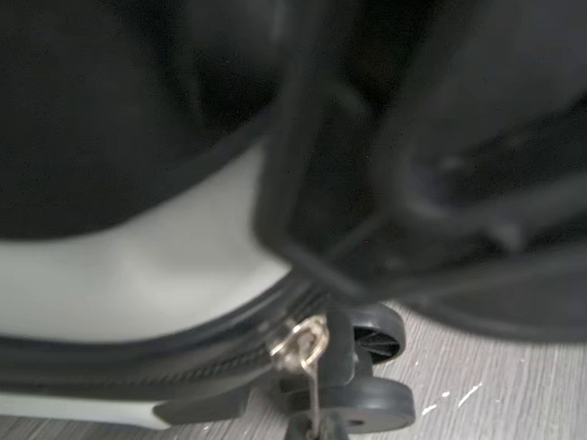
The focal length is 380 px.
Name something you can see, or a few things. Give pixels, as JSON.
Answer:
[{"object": "black spinner wheel", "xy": [378, 402]}]

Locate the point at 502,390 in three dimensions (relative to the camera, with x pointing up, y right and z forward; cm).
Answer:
(-9.3, 12.3, 21.1)

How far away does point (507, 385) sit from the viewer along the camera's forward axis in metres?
0.214

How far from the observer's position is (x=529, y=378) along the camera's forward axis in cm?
21.8

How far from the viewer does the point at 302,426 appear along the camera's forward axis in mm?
85

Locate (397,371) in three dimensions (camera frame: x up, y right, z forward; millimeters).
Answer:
(-81, 60, 210)

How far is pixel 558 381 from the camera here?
0.718 feet

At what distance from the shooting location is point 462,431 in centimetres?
19.6

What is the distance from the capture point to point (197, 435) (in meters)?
0.180

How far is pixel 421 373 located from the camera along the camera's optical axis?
211 mm

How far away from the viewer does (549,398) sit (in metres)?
0.212
